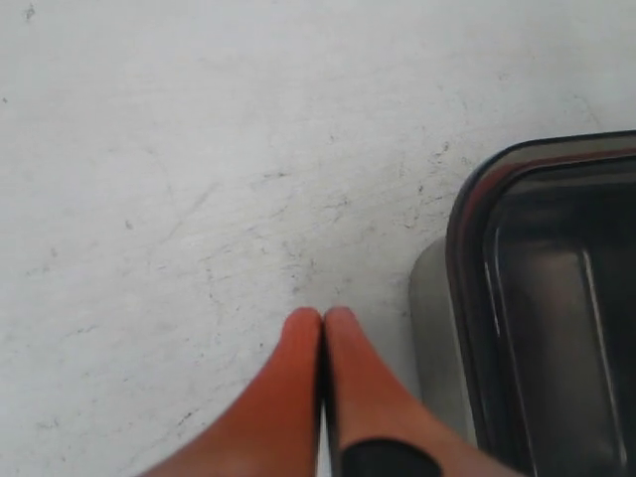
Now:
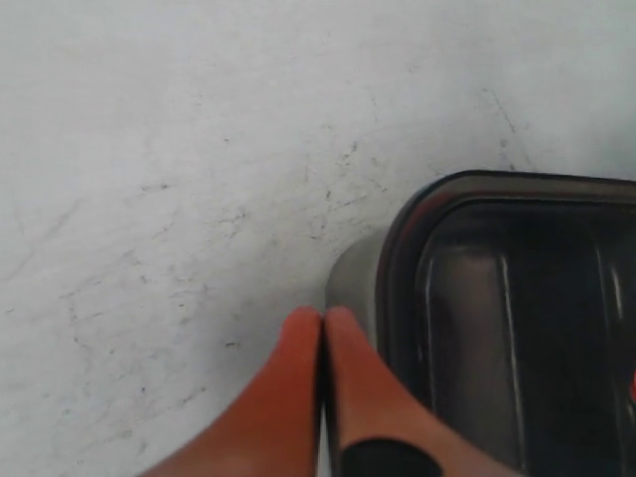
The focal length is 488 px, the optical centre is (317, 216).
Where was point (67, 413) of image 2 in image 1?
[201, 357]
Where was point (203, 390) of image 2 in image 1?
hidden
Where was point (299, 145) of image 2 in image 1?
[395, 143]
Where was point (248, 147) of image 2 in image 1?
[351, 144]
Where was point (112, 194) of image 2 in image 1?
[240, 179]
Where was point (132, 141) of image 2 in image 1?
[257, 137]
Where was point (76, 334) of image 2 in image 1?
[210, 292]
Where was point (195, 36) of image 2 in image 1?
[309, 50]
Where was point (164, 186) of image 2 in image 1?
[281, 174]
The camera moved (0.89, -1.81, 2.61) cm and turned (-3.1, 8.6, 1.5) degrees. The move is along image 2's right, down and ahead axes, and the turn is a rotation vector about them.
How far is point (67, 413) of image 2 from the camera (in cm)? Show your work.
Match in image 1: (201, 357)
Lens distortion: small
With the camera's turn undone = (201, 357) rotated by (3.1, -8.6, -1.5) degrees = (126, 339)
Shift in y = 339 - 413 = -74 px
Pixels from centre = 339 - 216 = 123 px
Depth = (focal length · move down - pixels from centre · move ahead) / shift = (488 · (-1.81) - 123 · 2.61) / (-74) = (-883.28 - 321.03) / (-74) = -1204.31 / (-74) = 16.3 cm
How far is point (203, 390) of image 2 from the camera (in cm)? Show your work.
Match in image 1: hidden, so can't triangulate
Depth ≈ 18.5 cm
